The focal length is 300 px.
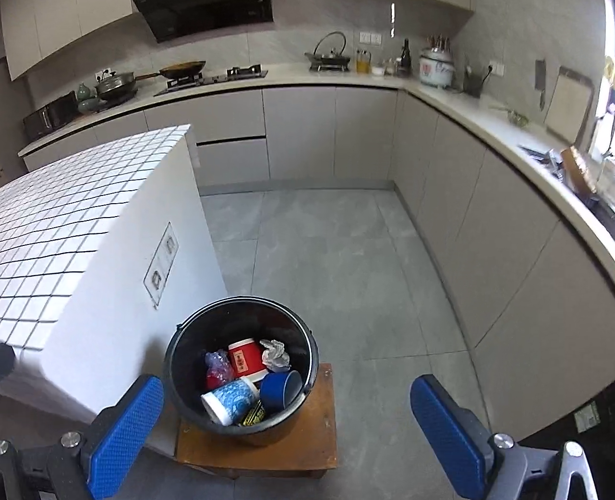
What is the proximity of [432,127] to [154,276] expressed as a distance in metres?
1.400

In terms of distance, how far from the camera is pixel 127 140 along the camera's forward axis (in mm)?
654

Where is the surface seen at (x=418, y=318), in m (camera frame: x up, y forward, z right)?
(-0.302, 1.269, 0.517)

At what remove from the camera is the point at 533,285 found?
721 millimetres

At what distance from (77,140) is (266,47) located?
154.1 cm

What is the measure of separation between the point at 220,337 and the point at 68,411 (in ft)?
1.044

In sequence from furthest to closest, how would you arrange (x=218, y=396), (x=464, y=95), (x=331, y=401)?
(x=464, y=95) → (x=331, y=401) → (x=218, y=396)

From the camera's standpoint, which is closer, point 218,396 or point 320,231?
point 218,396

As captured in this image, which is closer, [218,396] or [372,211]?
[218,396]

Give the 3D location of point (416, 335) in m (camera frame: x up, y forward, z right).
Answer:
(-0.363, 1.201, 0.488)

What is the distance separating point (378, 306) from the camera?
1329mm

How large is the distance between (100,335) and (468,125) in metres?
1.311

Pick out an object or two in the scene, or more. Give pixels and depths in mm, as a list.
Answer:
- bucket (183,368): 439 mm

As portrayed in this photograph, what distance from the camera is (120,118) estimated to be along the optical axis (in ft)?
5.085

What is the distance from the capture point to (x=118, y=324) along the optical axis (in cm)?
37.3

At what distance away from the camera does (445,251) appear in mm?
1341

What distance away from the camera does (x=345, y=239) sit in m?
1.678

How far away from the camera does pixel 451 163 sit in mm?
1199
